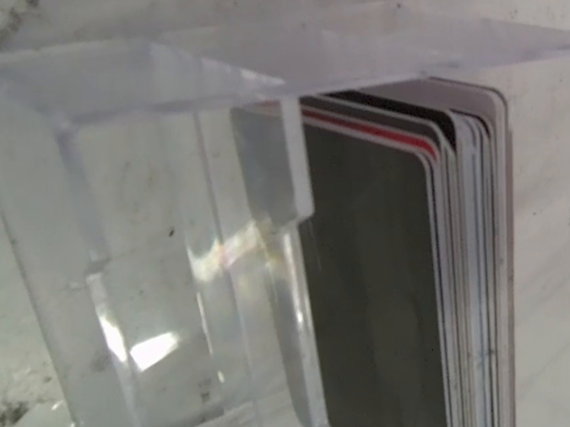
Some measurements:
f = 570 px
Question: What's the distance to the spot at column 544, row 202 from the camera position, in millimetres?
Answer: About 192 millimetres.

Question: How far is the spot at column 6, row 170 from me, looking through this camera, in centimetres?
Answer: About 14.5 centimetres.

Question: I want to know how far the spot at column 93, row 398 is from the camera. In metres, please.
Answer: About 0.171 metres.

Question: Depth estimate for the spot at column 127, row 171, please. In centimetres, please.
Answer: About 15.1 centimetres.

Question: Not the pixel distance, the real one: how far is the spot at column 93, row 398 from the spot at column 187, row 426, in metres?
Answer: About 0.026 metres.

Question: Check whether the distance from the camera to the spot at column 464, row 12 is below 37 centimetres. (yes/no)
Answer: Yes.

